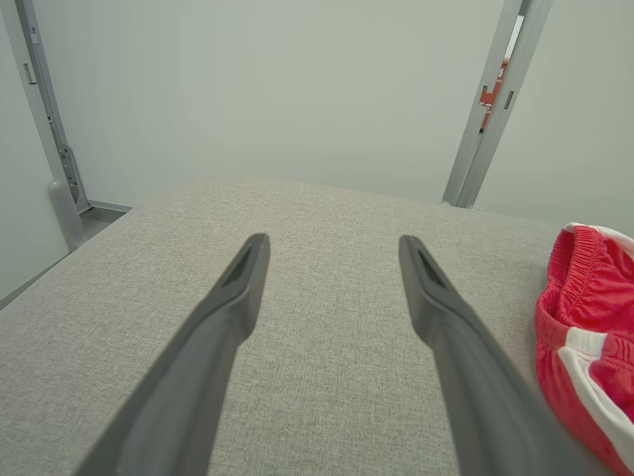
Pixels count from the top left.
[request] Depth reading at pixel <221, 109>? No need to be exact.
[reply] 727 millimetres
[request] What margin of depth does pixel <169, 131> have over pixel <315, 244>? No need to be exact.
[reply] 443 millimetres
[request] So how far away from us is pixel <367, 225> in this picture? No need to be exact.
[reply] 374 millimetres
